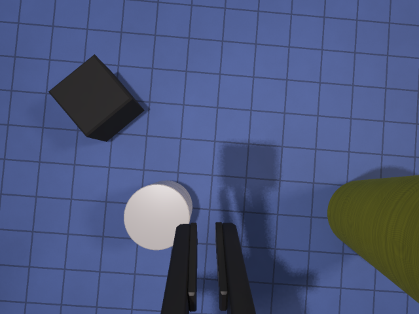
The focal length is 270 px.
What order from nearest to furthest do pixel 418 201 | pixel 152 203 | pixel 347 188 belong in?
pixel 418 201
pixel 152 203
pixel 347 188

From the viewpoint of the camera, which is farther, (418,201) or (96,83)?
(96,83)

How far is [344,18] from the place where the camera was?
0.228 metres

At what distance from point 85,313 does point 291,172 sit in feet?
0.668

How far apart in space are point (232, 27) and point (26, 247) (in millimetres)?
250

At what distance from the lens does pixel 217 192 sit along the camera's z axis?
0.221 m

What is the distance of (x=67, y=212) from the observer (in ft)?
0.714

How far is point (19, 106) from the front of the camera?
219 mm

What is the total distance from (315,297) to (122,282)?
15.9cm

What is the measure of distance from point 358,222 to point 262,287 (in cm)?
9.9

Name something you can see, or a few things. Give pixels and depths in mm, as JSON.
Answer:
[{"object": "cylinder", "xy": [157, 213], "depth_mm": 175}, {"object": "cup", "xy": [381, 226], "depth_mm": 144}, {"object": "block", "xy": [96, 100], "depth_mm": 180}]

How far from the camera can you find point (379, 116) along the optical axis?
8.91 inches

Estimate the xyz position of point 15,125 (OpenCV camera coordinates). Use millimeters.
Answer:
(-160, -26, 219)

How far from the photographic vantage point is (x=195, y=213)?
22.0 cm

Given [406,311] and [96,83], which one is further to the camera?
[406,311]

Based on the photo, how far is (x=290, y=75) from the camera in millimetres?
226

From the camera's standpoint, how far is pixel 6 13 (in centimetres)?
22.1

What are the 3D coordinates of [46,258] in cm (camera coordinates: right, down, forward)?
(-13.3, 8.2, 21.6)
